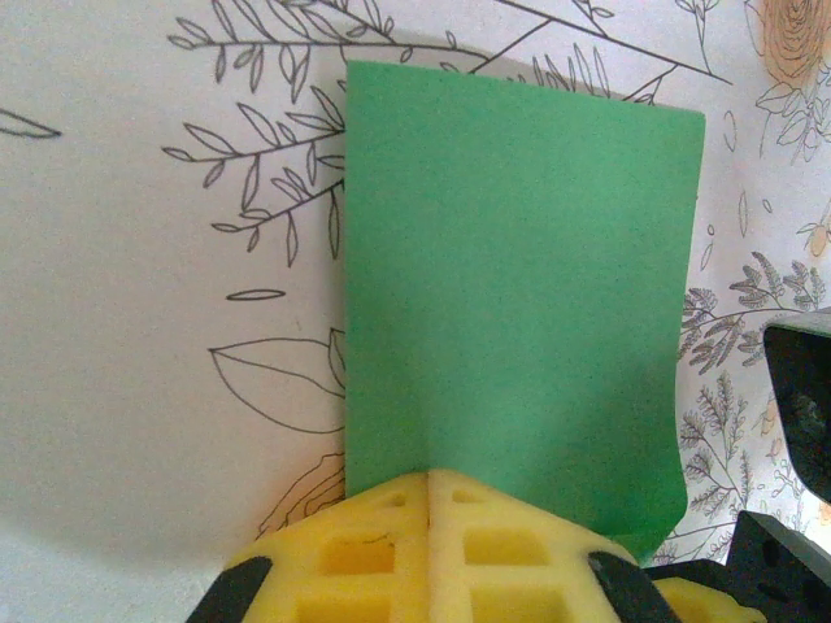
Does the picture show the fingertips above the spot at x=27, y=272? No.
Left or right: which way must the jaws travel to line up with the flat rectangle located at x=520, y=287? Right!
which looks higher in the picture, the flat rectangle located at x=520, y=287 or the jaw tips The flat rectangle located at x=520, y=287 is higher in the picture.
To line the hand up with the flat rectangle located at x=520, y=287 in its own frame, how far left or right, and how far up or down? It's 1.7 cm right and 3.5 cm up in the gripper's frame.
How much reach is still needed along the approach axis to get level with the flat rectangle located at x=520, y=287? That'd be 1.7 cm.
